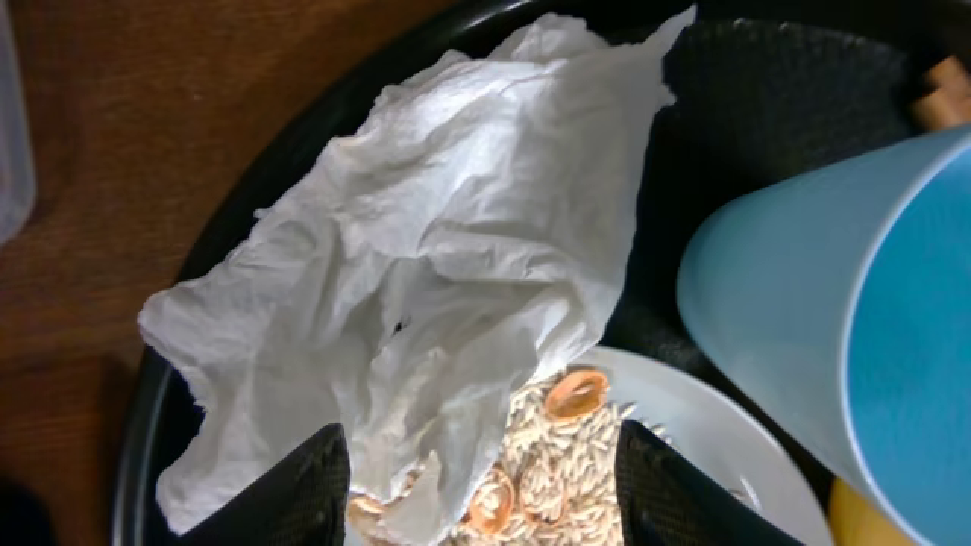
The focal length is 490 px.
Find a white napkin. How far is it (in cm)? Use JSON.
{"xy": [416, 287], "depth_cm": 12.1}
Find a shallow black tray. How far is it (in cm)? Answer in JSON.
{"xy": [794, 91], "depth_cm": 15.2}
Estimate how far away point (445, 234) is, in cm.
11.9
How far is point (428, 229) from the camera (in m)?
0.12
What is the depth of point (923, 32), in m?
0.14
